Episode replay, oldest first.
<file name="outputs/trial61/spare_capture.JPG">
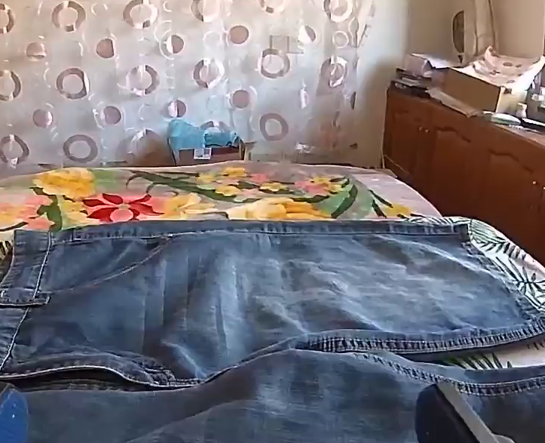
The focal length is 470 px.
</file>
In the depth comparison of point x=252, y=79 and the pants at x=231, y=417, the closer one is the pants at x=231, y=417.
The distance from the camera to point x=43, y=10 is 172 cm.
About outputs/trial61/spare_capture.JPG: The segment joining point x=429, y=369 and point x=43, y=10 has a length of 207 cm.
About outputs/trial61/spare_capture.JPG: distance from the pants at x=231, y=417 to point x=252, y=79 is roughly 204 cm
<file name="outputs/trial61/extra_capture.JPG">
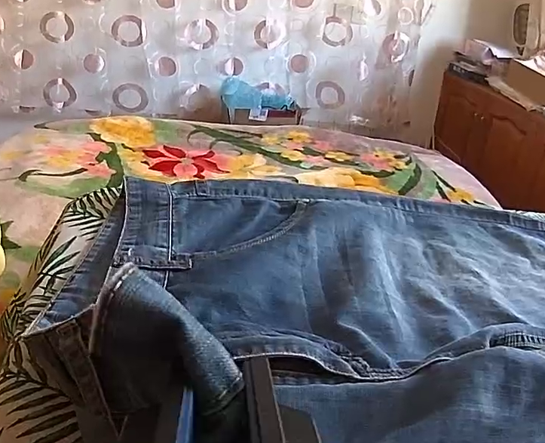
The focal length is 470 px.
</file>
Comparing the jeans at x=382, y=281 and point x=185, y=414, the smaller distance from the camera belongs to point x=185, y=414.
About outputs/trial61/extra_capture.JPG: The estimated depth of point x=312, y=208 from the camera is 43 cm.
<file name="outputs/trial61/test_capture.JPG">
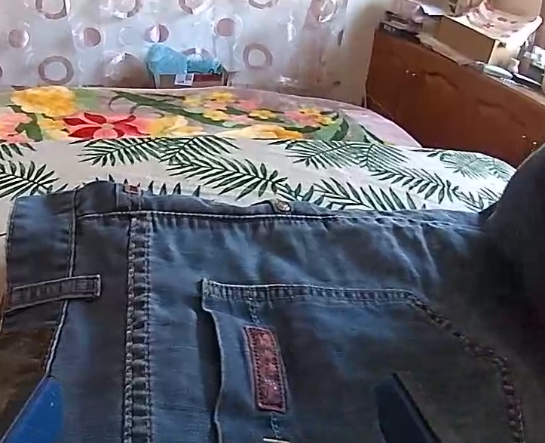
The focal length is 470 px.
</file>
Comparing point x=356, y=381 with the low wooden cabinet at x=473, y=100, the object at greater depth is the low wooden cabinet at x=473, y=100.
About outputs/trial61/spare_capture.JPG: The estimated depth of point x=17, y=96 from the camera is 182 cm.
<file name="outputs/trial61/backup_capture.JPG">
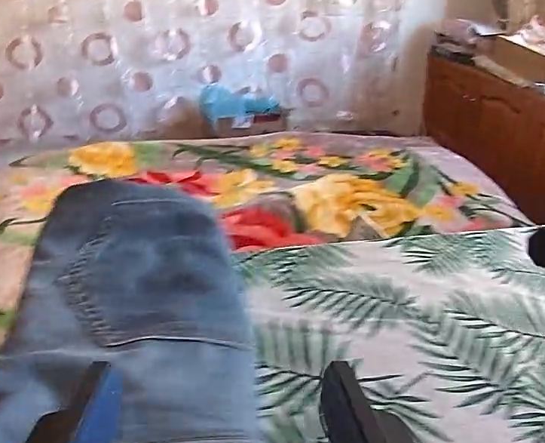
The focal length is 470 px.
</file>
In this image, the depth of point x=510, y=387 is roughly 28 cm.
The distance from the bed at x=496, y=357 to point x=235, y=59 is 185 cm.
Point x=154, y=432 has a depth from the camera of 19 cm.
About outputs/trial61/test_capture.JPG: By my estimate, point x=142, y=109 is 124 cm from the camera.
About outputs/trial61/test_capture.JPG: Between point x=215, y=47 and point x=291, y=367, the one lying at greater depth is point x=215, y=47.
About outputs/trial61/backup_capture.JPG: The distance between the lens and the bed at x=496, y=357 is 30 cm.
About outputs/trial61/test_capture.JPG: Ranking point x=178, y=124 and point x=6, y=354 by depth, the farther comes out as point x=178, y=124.
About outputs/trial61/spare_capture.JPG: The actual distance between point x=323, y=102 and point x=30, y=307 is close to 206 cm.
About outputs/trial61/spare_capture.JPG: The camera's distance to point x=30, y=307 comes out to 34 cm.
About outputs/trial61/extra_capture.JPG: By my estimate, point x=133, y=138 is 122 cm from the camera.
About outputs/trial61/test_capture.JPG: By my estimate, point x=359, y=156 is 48 cm from the camera.
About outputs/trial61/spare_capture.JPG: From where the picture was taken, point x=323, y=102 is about 224 cm away.
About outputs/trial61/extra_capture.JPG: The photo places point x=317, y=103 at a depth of 216 cm.
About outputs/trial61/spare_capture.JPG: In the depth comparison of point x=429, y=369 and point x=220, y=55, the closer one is point x=429, y=369.
